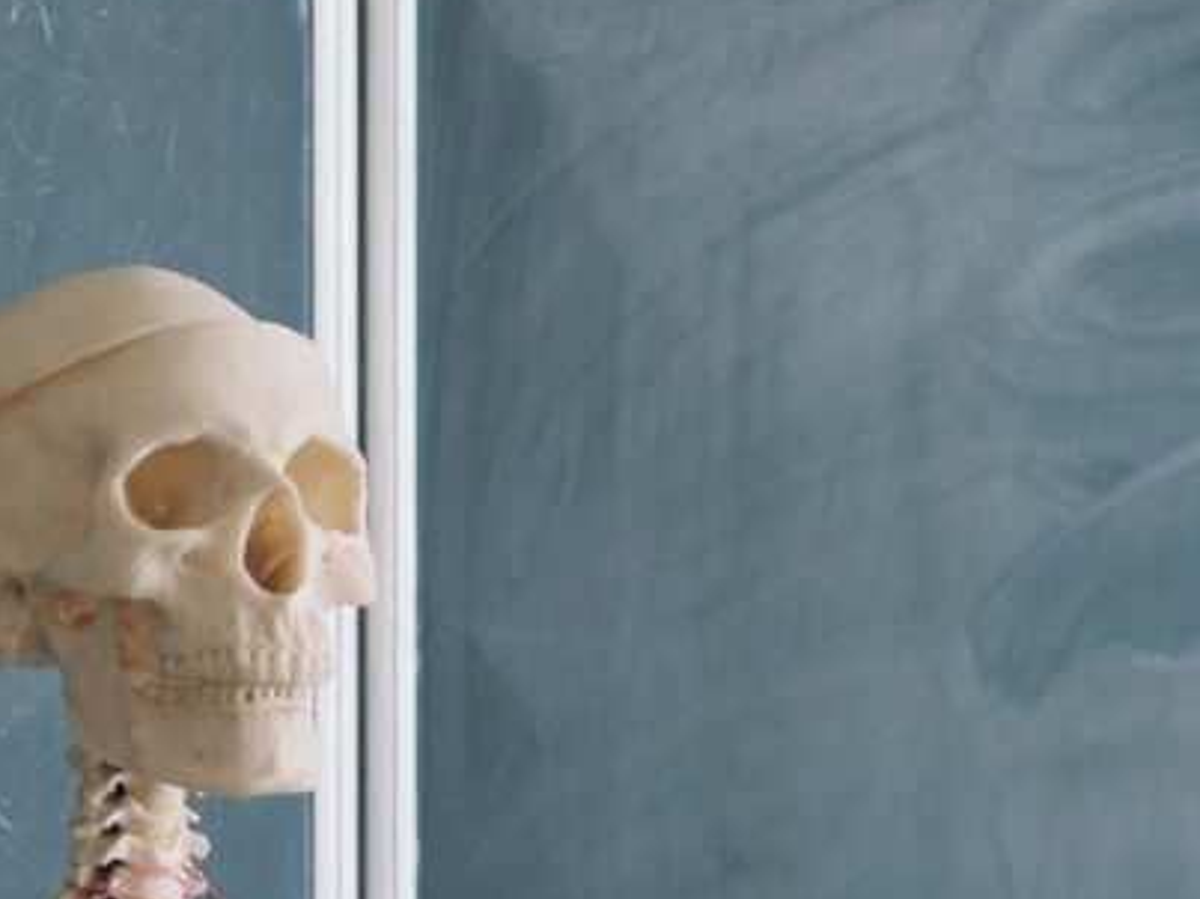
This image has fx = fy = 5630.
Q1. What's the distance from my viewpoint to the skull cap (metres)? Roughly is fine.
A1. 2.2

Q2. What's the distance from my viewpoint to the skull (metres)? Roughly is fine.
A2. 2.2

Q3. What's the distance from my viewpoint to the spot at pixel 132,837 (metres)? Roughly is fine.
A3. 2.3

Q4. What's the distance from my viewpoint to the lower jaw (metres)? Roughly is fine.
A4. 2.2

Q5. What's the distance from my viewpoint to the spot at pixel 582,611 (metres)? Roughly is fine.
A5. 2.7

Q6. What's the distance from my viewpoint to the spot at pixel 766,555 (metres)? Roughly is fine.
A6. 2.7

